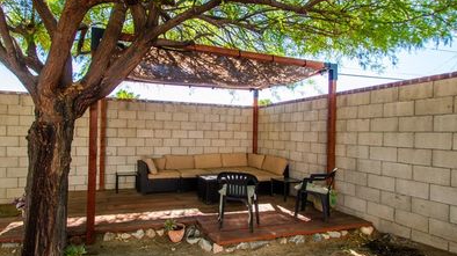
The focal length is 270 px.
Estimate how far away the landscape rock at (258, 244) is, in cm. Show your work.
Endpoints: (249, 246), (269, 241)
True size ≈ 26.1 cm
Apparent size = √((269 - 249)² + (246 - 241)²) = 21 px
Distance = focal length × true size / apparent size = 270 × 26.1 / 21 = 335.6 cm
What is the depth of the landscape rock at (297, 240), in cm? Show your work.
Endpoints: (288, 240), (305, 238)
True size ≈ 23.1 cm
Apparent size = √((305 - 288)² + (240 - 238)²) = 17 px
Distance = focal length × true size / apparent size = 270 × 23.1 / 17 = 366.9 cm
